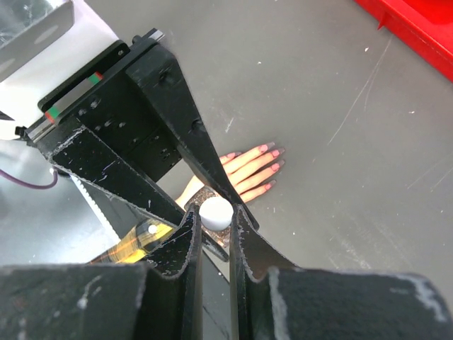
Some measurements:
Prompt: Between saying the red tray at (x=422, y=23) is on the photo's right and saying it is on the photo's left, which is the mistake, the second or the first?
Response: The second

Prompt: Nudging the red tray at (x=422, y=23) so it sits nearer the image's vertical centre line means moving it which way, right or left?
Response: Left

